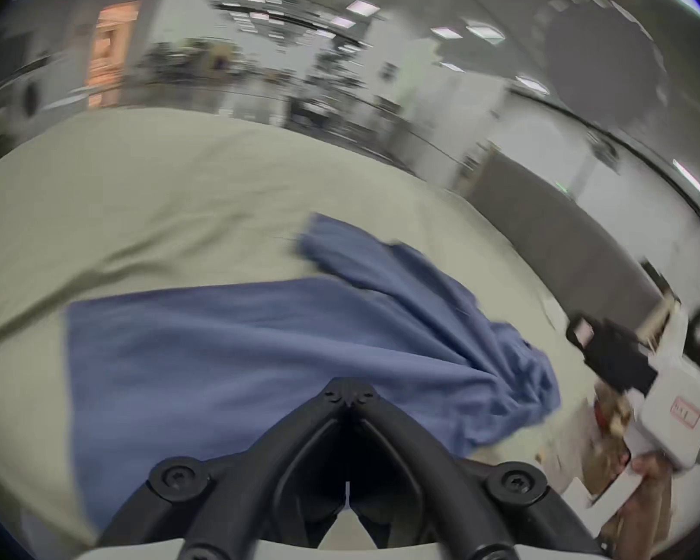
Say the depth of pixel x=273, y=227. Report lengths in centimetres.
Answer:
34.0 centimetres
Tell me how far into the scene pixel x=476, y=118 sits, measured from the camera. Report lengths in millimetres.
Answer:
2231 millimetres
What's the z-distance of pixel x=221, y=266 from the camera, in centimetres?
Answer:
24.9 centimetres
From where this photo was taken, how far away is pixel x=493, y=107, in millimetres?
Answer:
1976 millimetres
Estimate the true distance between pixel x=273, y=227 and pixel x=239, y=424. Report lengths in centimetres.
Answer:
26.5 centimetres
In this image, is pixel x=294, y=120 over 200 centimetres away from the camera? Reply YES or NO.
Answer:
YES
